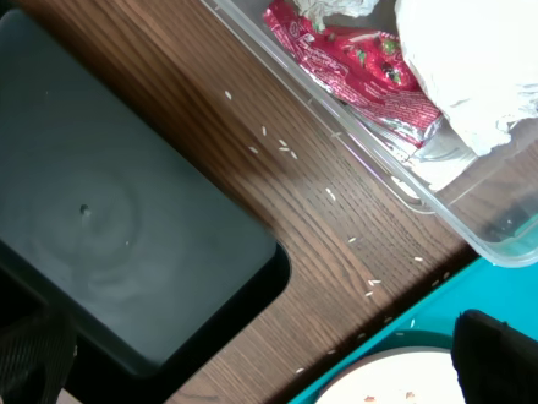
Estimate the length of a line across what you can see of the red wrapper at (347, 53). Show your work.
Real size ≈ 12.1 cm
Edge pixels: (274, 1), (439, 119)
Apparent size = √((439 - 274)² + (119 - 1)²) = 203 px
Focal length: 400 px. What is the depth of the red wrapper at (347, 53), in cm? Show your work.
Depth = focal length · real size / apparent size = 400 · 12.1 / 203 = 23.8 cm
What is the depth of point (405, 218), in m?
0.286
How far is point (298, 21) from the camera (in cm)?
22.7
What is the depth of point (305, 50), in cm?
22.9
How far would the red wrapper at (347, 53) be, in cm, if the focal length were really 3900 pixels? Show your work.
Depth = focal length · real size / apparent size = 3900 · 12.1 / 203 = 232.5 cm
